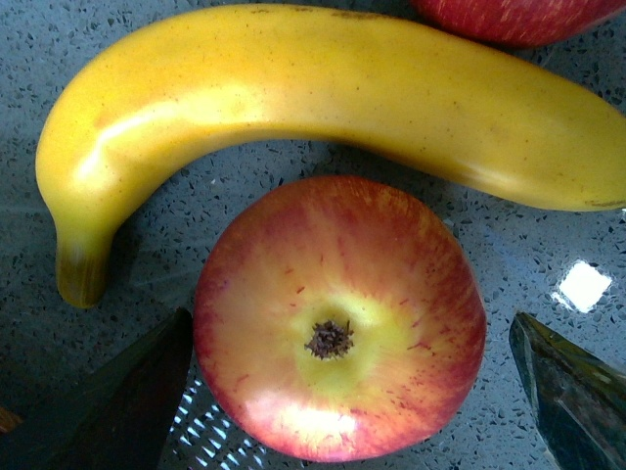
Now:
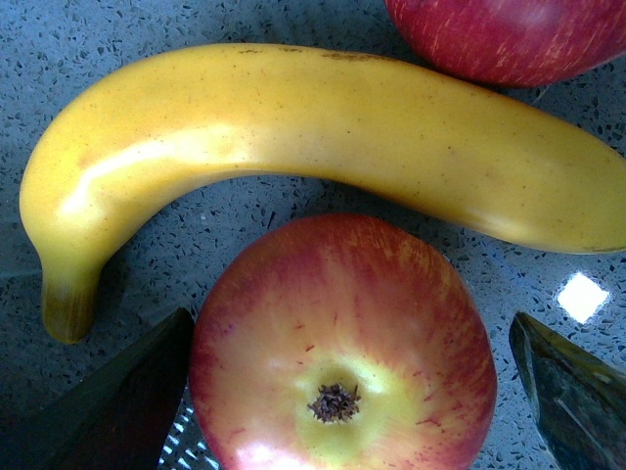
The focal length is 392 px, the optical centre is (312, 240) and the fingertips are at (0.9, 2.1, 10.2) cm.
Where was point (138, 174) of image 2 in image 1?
[152, 134]
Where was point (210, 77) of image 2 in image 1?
[224, 37]
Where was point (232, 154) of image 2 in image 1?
[244, 112]
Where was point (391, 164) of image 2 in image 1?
[399, 119]
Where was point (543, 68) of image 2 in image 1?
[546, 21]
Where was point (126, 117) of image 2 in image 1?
[141, 76]
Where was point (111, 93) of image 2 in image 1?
[126, 54]
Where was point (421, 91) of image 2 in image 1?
[427, 48]
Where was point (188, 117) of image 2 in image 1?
[202, 75]
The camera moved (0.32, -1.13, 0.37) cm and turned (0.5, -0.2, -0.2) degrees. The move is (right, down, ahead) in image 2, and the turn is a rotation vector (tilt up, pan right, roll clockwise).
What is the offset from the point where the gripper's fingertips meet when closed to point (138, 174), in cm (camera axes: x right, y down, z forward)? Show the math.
Same point in image 1: (152, 134)
Lens distortion: small
Without the rotation = (152, 134) rotated by (-0.5, 0.2, 0.2) degrees = (154, 137)
Parallax in y = 137 − 174 = -37 px
Pixels from centre = 137 − 240 = -103 px
Depth = (focal length × move down − pixels from centre × move ahead) / parallax = (392 × (-1.13) − (-103) × 0.37) / (-37) = (-442.96 − (-38.11)) / (-37) = -404.85 / (-37) = 10.9 cm
Right of the camera = (x − centre x) × depth / focal length = (138 − 312) × 10.9 / 392 = -4.8 cm
Down from the camera = (y − centre y) × depth / focal length = (174 − 240) × 10.9 / 392 = -1.8 cm
From the fingertips = (right, down, depth) − fingertips = (-4.8, -1.8, 10.9) − (0.9, 2.1, 10.2) = (-5.7, -3.9, 0.7) cm
Between the fingers? no
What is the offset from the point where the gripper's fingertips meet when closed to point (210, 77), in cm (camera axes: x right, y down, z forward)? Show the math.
Same point in image 1: (224, 37)
Lens distortion: small
Without the rotation = (224, 37) rotated by (-0.5, 0.2, 0.2) degrees = (227, 41)
Parallax in y = 41 − 77 = -36 px
Pixels from centre = 41 − 240 = -199 px
Depth = (focal length × move down − pixels from centre × move ahead) / parallax = (392 × (-1.13) − (-199) × 0.37) / (-36) = (-442.96 − (-73.63)) / (-36) = -369.33 / (-36) = 10.3 cm
Right of the camera = (x − centre x) × depth / focal length = (210 − 312) × 10.3 / 392 = -2.7 cm
Down from the camera = (y − centre y) × depth / focal length = (77 − 240) × 10.3 / 392 = -4.3 cm
From the fingertips = (right, down, depth) − fingertips = (-2.7, -4.3, 10.3) − (0.9, 2.1, 10.2) = (-3.6, -6.4, 0.1) cm
Between the fingers? no
